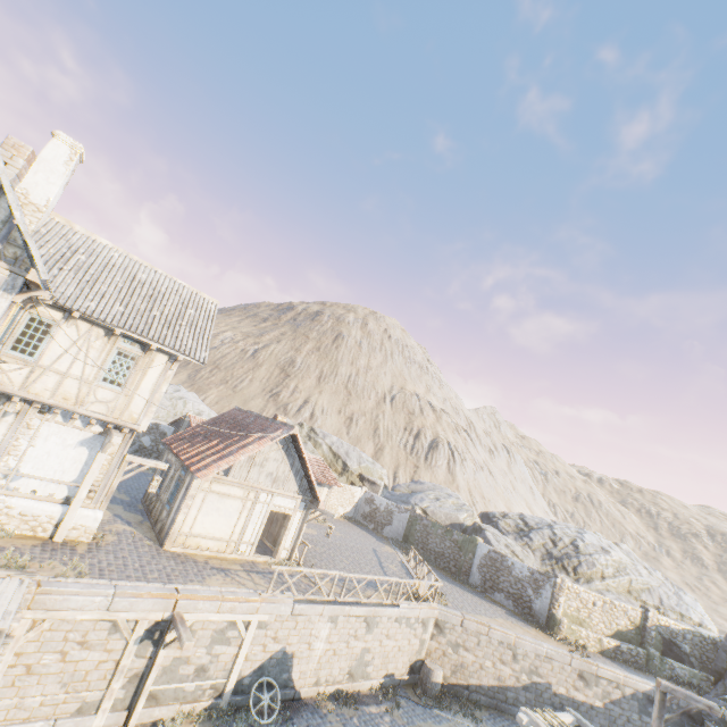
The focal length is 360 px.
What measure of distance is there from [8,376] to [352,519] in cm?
2917

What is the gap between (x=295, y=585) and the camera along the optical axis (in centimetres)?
1515

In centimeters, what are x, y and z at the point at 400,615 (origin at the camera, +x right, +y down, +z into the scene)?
(171, 1166, 1684)

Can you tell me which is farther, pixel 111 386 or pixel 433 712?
pixel 433 712

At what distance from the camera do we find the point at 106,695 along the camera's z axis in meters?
9.89

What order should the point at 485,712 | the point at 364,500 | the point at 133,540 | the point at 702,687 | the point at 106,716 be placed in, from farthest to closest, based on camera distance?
the point at 364,500 > the point at 702,687 > the point at 485,712 > the point at 133,540 > the point at 106,716

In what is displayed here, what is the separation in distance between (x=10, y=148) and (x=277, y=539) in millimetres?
17626

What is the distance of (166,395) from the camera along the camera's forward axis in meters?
34.3

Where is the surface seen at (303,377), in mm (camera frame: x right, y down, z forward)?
(-11833, 2817, 72125)

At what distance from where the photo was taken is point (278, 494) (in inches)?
664

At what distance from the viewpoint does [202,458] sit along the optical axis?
15727mm

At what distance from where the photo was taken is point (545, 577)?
2312 centimetres

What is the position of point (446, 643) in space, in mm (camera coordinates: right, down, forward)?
(4213, 14130, 18344)

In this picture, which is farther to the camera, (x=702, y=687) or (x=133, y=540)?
(x=702, y=687)

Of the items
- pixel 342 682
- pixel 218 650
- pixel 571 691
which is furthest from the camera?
pixel 571 691

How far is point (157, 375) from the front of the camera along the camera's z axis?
43.7 feet

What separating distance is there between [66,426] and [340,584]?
1309cm

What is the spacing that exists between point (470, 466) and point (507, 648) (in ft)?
163

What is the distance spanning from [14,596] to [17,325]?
24.4 feet

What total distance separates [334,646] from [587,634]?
649 inches

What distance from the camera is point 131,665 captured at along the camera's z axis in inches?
407

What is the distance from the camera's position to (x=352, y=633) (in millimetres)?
15273

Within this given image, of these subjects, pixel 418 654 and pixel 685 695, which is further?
pixel 418 654
